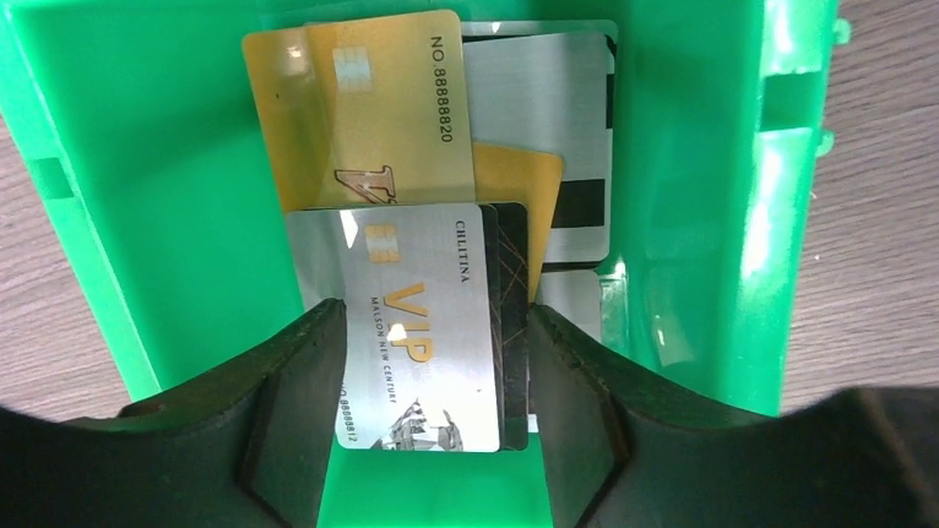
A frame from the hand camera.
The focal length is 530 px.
Input: am I lined up on the silver card at (391, 257) to within 4 cm
Output: yes
Input: am I lined up on the yellow card at (358, 82) to within 2.8 cm
Output: no
Input: am I lined up on the green plastic tray at (106, 33) to within 5 cm
Output: no
Input: what's the forward distance to the yellow card at (358, 82) from the fingertips along the gripper's pointing direction
(Unit: cm) No need to be exact.
Output: ~3 cm
Input: Measured only along the gripper's pointing direction, how far away from the fingertips is the silver card at (391, 257)? (Unit: cm) No need to be exact.
Output: ~1 cm
Input: The green plastic tray at (106, 33) — how far ahead of the fingertips along the approach axis? (Unit: cm) No need to be exact.
Output: ~1 cm
